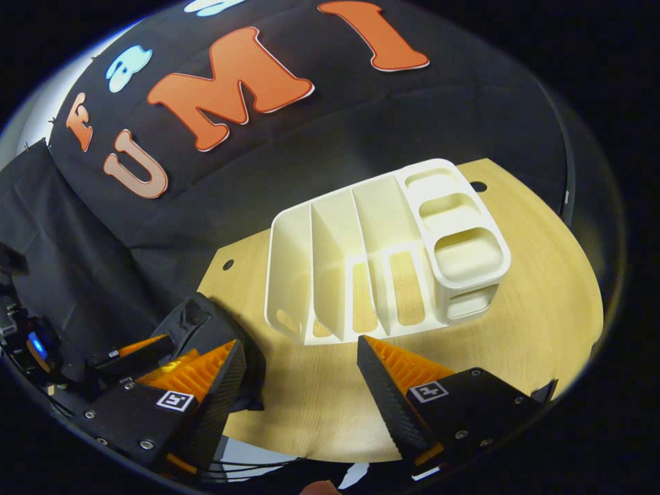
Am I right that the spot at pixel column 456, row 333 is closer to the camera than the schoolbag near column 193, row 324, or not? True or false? true
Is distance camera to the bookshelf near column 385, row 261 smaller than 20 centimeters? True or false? false
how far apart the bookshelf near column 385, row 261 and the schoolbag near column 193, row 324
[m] Looks like 0.501 meters.
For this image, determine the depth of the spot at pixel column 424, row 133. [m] Somewhere near 0.461 meters.
